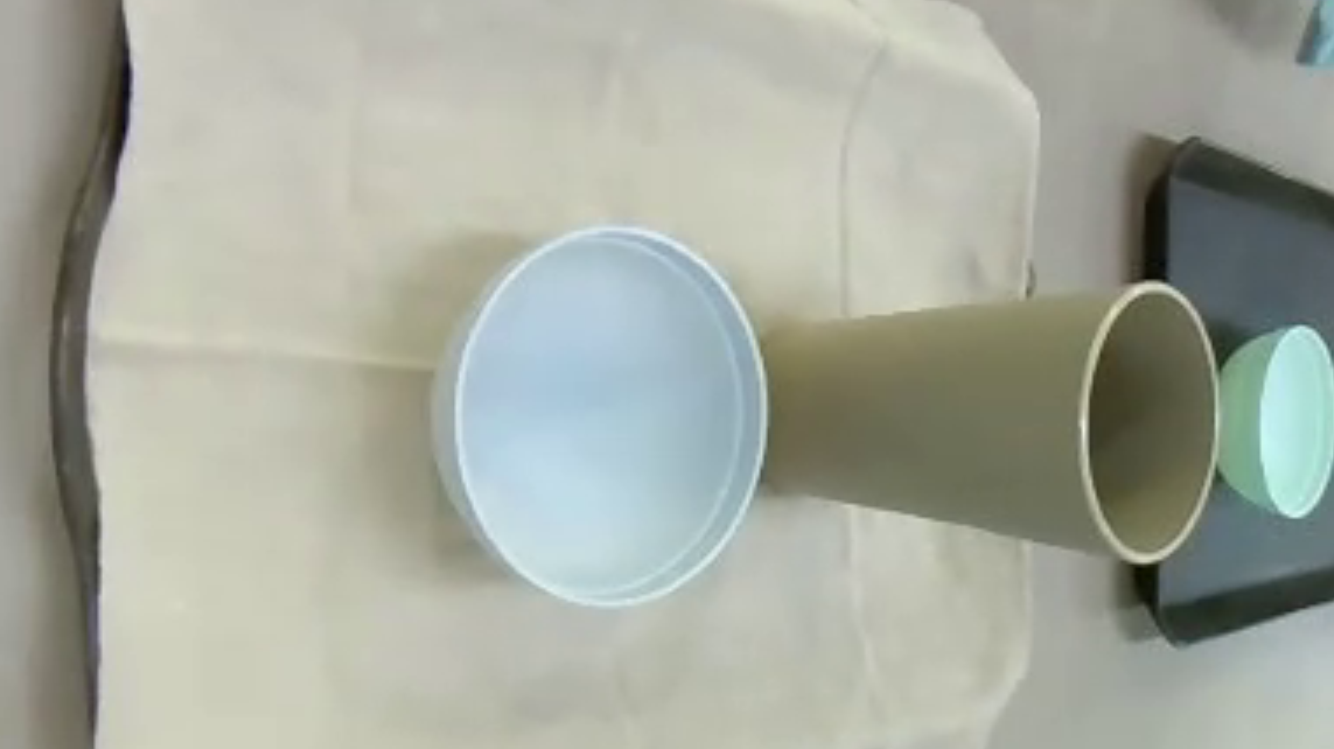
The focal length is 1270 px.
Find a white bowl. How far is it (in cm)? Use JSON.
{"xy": [600, 421], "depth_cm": 42.3}
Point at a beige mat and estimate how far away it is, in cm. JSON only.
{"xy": [446, 47], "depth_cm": 36.7}
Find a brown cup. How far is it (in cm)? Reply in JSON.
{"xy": [975, 421], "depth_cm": 38.2}
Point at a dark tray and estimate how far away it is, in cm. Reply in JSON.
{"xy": [78, 334], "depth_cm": 30.1}
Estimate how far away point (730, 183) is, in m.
0.482
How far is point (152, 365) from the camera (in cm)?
31.4
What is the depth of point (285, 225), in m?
0.337
